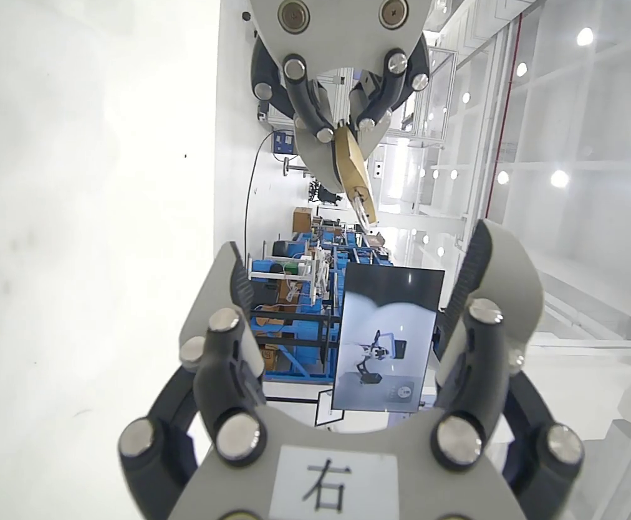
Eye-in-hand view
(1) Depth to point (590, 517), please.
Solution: Point (590, 517) has a depth from the camera of 3.99 meters.
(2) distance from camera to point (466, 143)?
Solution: Looking through the camera, point (466, 143) is about 6.47 meters away.
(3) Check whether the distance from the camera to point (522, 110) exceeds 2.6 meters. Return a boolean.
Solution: true
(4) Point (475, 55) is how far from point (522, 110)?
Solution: The 3D distance between point (522, 110) and point (475, 55) comes to 1.96 meters.
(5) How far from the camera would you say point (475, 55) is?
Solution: Measured from the camera, point (475, 55) is 6.00 meters away.
